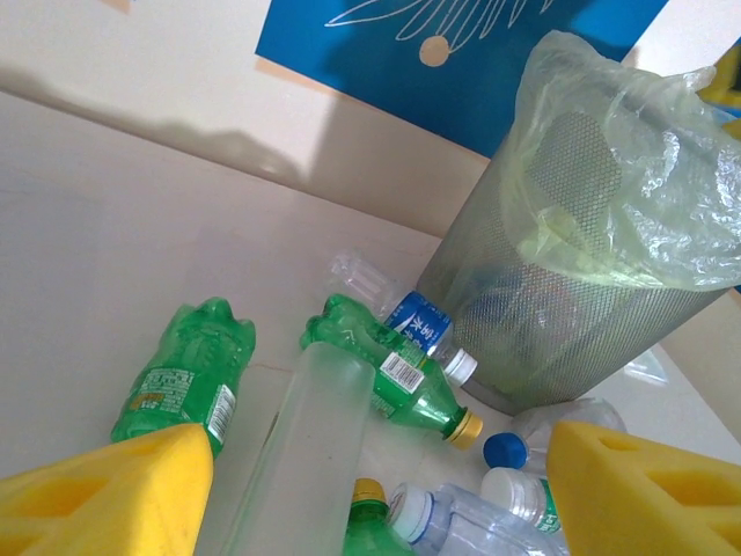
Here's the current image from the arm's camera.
**Question:** If you slide a card upward over the picture from the bottom, which of the yellow-capped green bottle at 368,535 or the yellow cap at 469,428 disappears later?
**Answer:** the yellow cap

**Question:** In the camera's view, shifting the gripper which way, right or left, would narrow the sideways gap to the yellow cap at 469,428?
**Answer:** right

**Question:** Reading the photo row by row from the top, which of the yellow-capped green bottle at 368,535 or the yellow cap at 469,428 would you reach first?
**Answer:** the yellow cap

